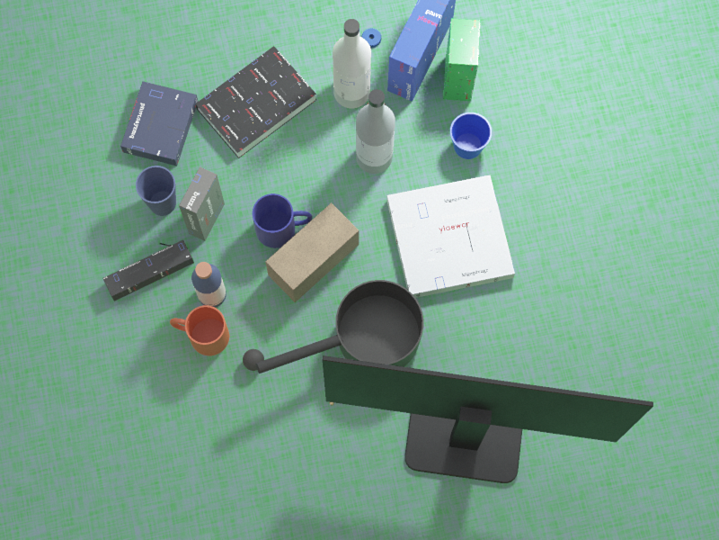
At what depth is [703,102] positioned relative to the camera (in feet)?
9.607

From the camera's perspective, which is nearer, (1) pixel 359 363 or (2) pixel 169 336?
(1) pixel 359 363

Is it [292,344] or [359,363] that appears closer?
[359,363]

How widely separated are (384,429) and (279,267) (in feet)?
1.231

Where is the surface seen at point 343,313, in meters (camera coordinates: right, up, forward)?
(-0.031, -0.087, 2.775)

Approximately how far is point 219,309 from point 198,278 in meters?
0.150

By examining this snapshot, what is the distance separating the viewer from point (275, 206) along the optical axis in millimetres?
2822

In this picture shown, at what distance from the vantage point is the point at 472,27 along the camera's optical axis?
2783mm

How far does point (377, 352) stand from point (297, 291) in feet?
0.657

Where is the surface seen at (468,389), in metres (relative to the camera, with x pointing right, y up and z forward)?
(0.181, -0.198, 2.321)

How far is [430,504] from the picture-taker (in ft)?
8.798

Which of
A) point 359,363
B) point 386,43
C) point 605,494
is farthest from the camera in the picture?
point 386,43

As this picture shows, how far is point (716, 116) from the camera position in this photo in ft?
9.576

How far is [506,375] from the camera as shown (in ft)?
9.041

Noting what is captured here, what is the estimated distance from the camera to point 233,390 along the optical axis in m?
2.745

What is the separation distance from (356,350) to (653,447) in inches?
23.99

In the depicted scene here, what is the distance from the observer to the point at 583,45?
2.965 meters
